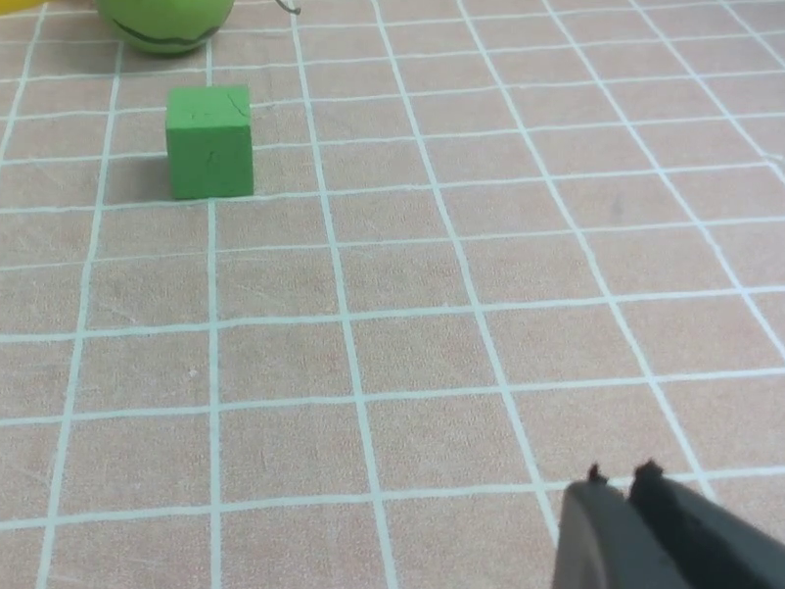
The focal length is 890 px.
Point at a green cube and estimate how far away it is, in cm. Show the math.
Position in the image: (209, 141)
Edges: (206, 88), (212, 197)
Size in the image = sqrt((212 - 206)**2 + (197 - 88)**2) = 109 px
Real size ~ 4.6 cm
Distance = focal length * real size / size in the image = 890 * 4.6 / 109 = 37.6 cm
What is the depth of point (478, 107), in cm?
43.8
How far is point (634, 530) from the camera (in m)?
0.096
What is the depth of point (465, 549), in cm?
25.5
